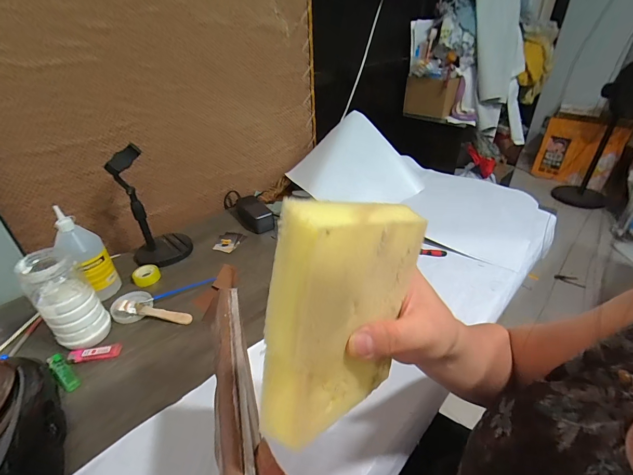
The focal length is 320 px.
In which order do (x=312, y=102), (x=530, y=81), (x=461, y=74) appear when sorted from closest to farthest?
1. (x=312, y=102)
2. (x=461, y=74)
3. (x=530, y=81)

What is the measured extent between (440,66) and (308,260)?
1.454 m

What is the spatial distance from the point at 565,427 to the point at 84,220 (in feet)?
2.894

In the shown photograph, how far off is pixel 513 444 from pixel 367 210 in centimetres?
23.2

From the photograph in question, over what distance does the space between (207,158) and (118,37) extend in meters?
0.308

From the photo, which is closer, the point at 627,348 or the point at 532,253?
the point at 627,348

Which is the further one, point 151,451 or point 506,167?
point 506,167

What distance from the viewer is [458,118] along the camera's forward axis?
137.0 centimetres

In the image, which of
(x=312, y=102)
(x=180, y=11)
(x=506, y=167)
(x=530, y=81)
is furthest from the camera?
(x=506, y=167)

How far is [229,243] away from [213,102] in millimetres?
367

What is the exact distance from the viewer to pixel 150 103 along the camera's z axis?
2.387 ft

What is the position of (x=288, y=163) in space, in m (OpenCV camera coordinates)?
(-0.092, -0.240, 1.037)

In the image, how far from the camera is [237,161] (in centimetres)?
92.9

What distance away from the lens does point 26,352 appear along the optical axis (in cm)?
52.1

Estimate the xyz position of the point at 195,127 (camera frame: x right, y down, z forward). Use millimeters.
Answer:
(-308, -280, 815)

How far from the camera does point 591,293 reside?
1.637m

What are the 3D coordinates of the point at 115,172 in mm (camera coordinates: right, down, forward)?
(-379, -122, 601)

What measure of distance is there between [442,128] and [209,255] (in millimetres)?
1260

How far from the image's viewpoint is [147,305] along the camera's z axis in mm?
599

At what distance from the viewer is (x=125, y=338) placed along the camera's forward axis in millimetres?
559

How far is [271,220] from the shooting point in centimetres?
82.8

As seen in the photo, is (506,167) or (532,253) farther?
(506,167)

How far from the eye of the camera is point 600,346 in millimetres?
246
